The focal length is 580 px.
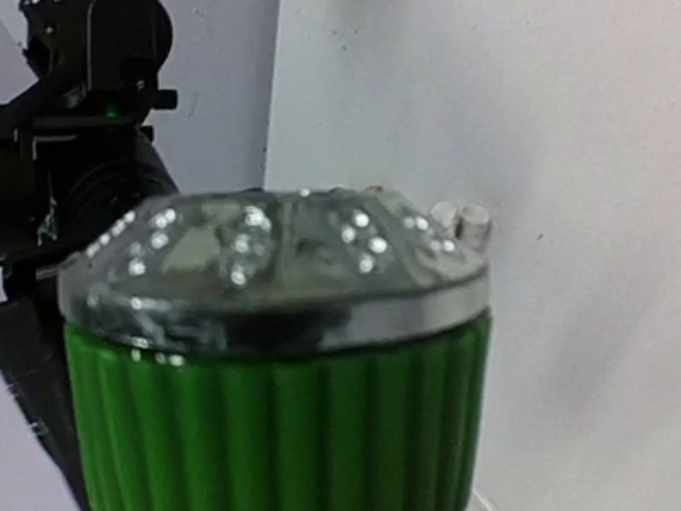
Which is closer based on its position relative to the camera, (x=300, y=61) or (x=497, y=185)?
(x=497, y=185)

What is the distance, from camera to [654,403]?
17.22 inches

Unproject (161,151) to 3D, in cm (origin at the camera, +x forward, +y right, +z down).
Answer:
(81.4, -26.4, -15.2)

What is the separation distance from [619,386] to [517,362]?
122 mm

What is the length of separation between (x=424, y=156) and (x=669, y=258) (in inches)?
11.07

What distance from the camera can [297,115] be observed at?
2.570ft

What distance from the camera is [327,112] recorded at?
2.350 ft

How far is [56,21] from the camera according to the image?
223mm

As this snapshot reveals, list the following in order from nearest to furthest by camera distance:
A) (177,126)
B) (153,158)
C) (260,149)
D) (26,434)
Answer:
(153,158)
(26,434)
(177,126)
(260,149)

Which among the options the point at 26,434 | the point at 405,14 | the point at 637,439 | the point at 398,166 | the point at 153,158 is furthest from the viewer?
the point at 26,434

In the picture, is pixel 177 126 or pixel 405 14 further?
pixel 177 126

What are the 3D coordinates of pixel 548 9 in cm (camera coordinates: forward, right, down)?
(41.4, 17.0, -19.3)

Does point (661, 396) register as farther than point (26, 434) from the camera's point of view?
No

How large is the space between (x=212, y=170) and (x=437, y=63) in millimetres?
464

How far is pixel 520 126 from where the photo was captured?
47.8 centimetres

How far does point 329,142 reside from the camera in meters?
0.74

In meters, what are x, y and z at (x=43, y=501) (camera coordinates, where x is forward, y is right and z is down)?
(0.616, -0.365, 0.319)

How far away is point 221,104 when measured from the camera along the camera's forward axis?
2.693ft

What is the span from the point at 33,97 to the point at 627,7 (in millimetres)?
387

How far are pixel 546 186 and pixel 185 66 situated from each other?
518 mm

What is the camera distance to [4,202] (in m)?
0.21

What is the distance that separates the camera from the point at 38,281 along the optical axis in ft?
0.53

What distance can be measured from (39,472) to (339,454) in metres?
0.76
